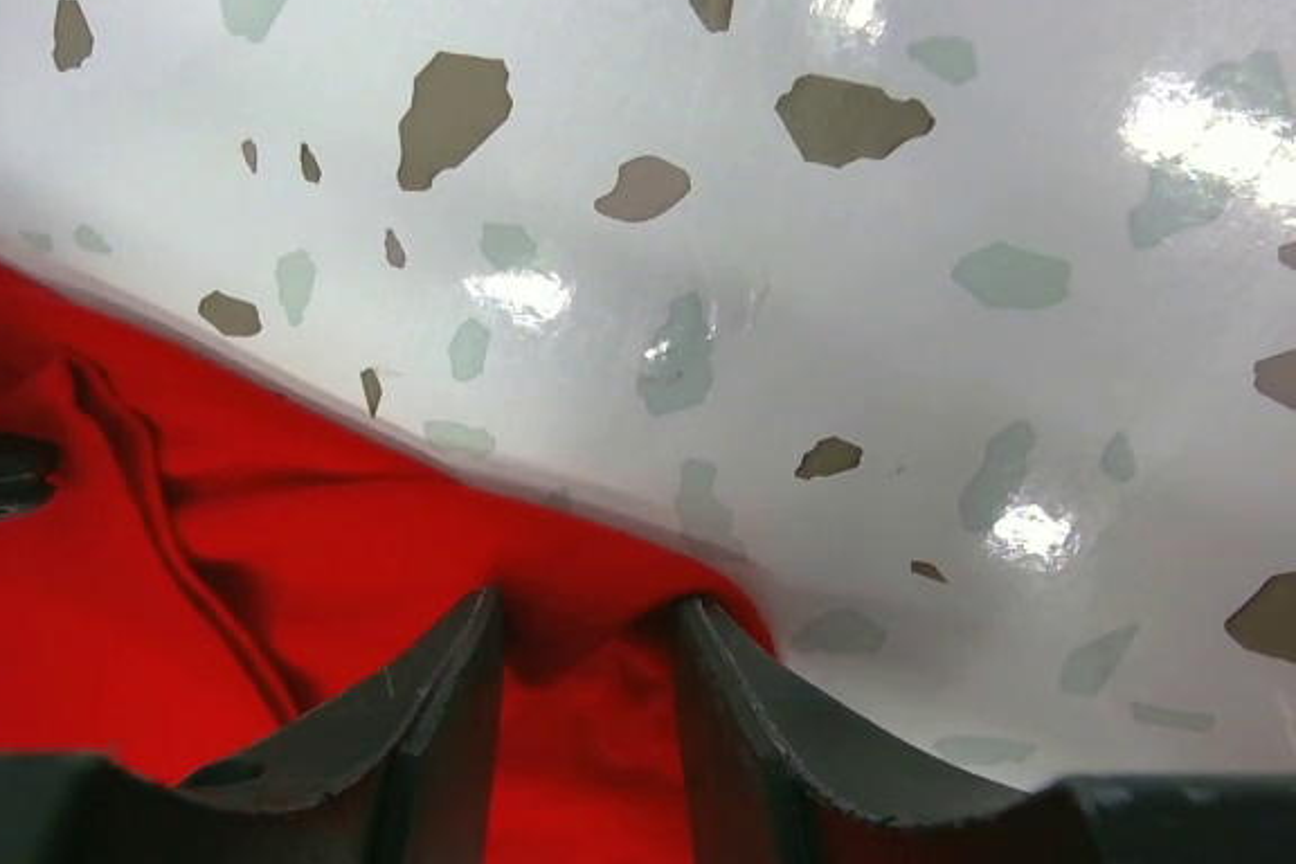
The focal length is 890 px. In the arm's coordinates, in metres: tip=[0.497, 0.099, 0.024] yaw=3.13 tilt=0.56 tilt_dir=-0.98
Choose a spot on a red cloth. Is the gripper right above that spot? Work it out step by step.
Red cloth: pixel (232, 554)
Going straight down, the gripper lands at: (591, 598)
Error right in the image ≈ -0.074 m
Error up in the image ≈ -0.004 m
Image right, in the arm's axes = (cos(yaw), sin(yaw)) = (cos(3.13), sin(3.13)) = (-1.000, 0.012)
Image up, in the arm's axes = (-sin(yaw), cos(yaw)) = (-0.012, -1.000)
Move = error right * image right + error up * image up = -0.074 * (-1.000, 0.012) + (-0.004) * (-0.012, -1.000) = (0.074, 0.003) m
Target = tip + move = (0.497, 0.099) + (0.074, 0.003) = (0.571, 0.102) m
Distance to move = sqrt(0.074^2 + 0.003^2) = 0.074 m
Lined up (within 0.02 m)? 0.074 >= 0.02, so no
